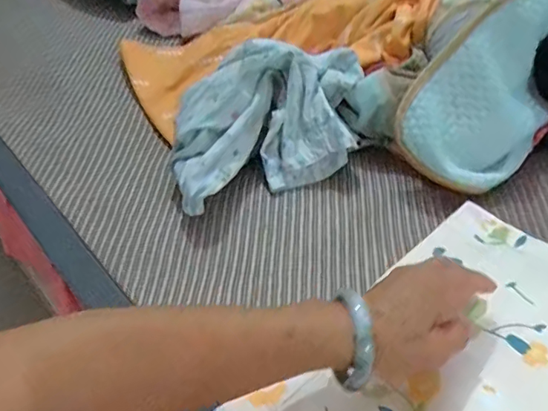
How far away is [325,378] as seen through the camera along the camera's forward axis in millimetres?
405

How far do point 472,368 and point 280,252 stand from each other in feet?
0.709

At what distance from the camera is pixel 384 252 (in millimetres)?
525

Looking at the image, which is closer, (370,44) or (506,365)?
(506,365)

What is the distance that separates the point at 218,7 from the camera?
79.2 centimetres

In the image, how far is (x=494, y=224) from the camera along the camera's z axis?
52.1 cm

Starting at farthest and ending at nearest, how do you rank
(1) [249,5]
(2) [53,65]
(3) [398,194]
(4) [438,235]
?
(2) [53,65], (1) [249,5], (3) [398,194], (4) [438,235]

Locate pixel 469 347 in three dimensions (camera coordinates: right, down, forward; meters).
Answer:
(0.158, 0.115, 0.405)

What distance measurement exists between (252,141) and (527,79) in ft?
1.086

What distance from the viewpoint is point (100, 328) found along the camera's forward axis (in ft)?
0.892

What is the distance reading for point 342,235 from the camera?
54.4cm

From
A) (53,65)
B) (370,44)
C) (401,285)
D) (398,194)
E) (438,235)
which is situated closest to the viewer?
(401,285)

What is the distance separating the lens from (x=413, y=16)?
62.3 centimetres

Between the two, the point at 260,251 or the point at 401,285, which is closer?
the point at 401,285

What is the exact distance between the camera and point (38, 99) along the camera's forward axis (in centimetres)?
136.2

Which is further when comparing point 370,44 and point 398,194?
point 370,44

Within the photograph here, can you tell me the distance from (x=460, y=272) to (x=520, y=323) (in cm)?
8.9

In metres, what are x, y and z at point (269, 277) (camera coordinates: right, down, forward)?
(-0.005, 0.072, 0.506)

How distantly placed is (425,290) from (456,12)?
0.405 metres

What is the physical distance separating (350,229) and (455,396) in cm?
21.3

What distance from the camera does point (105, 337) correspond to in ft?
0.888

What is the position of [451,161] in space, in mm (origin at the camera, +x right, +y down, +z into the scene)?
(197, -49, 557)

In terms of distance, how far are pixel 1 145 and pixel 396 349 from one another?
0.820m
